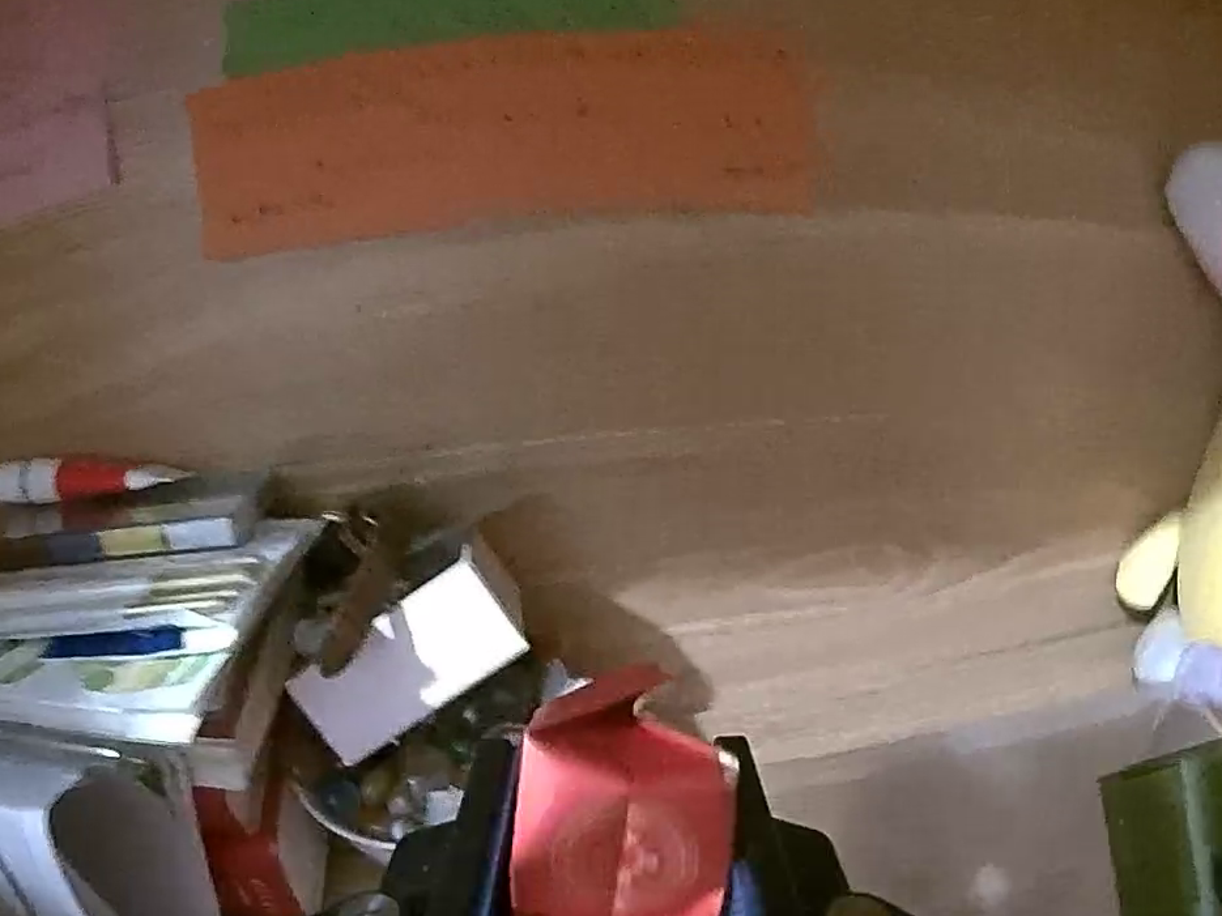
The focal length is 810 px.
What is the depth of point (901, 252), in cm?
26.8
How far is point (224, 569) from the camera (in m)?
0.21
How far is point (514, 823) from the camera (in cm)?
9.4
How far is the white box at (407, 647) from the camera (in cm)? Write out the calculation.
Physical size ≈ 3.4 cm
Edges: (380, 614), (451, 701)
Apparent size = √((451 − 380)² + (701 − 614)²) = 112 px
Distance from the camera = focal length × physical size ÷ apparent size = 810 × 3.4 ÷ 112 = 24.6 cm
